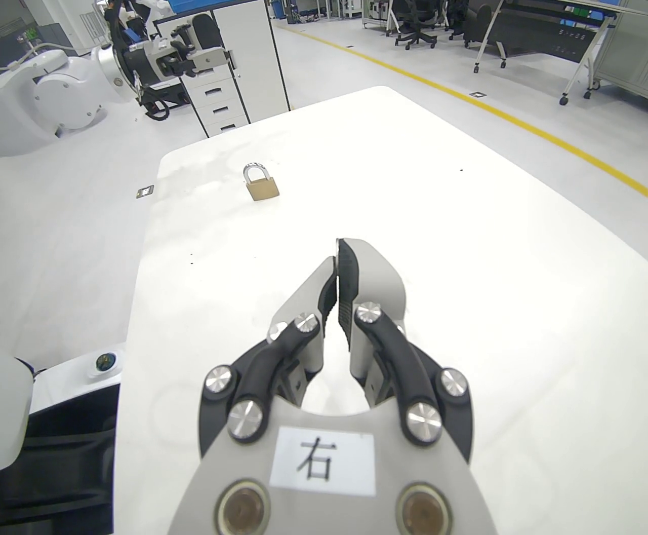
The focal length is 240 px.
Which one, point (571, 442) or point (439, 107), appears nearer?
point (571, 442)

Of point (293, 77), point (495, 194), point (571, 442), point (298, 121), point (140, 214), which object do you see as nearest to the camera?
point (571, 442)

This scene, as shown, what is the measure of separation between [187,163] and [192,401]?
49.6 centimetres

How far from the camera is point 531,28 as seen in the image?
203.8 centimetres

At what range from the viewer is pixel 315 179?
1.361 feet

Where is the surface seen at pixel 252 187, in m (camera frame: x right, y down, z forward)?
(-0.121, -0.102, 0.391)

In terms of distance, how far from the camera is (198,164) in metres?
0.52

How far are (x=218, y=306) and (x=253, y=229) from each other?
0.412 feet

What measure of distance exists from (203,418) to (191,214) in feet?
1.38

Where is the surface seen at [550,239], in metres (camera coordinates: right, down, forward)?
(0.256, -0.012, 0.271)

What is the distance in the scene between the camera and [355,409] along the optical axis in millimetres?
200

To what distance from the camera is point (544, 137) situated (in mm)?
1663

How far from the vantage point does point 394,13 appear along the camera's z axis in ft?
11.31

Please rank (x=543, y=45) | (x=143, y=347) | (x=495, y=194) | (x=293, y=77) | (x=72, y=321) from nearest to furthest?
(x=143, y=347)
(x=495, y=194)
(x=72, y=321)
(x=543, y=45)
(x=293, y=77)

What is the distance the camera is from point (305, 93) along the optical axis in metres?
2.73

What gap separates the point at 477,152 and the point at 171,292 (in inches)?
19.88

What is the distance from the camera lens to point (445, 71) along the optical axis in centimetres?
264.5

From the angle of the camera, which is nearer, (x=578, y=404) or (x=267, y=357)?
(x=267, y=357)

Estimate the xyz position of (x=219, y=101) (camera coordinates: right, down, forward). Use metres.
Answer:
(-0.883, -1.212, 1.936)

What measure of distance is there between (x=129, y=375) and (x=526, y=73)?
3.68m

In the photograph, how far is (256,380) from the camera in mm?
67

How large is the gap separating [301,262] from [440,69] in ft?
11.24
